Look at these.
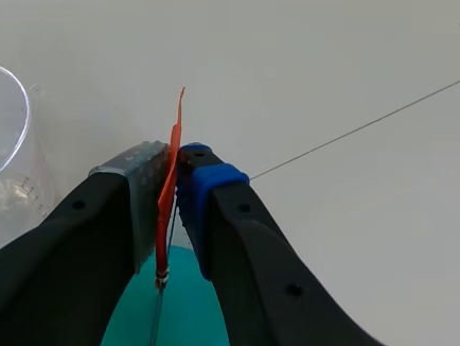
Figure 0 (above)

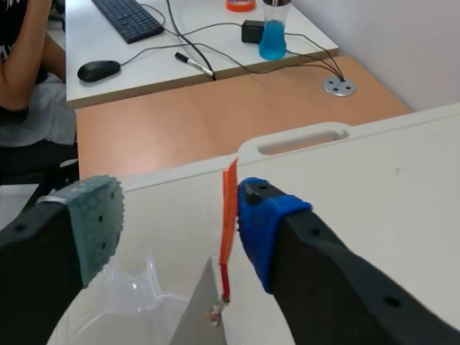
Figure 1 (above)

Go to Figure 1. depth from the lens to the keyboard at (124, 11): 107.0 cm
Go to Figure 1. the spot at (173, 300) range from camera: 26.9 cm
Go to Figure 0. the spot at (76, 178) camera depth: 27.8 cm
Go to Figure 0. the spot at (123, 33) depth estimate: 33.8 cm
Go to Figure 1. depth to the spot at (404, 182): 34.6 cm
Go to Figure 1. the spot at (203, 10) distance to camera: 109.3 cm
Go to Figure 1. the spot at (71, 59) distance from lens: 91.6 cm
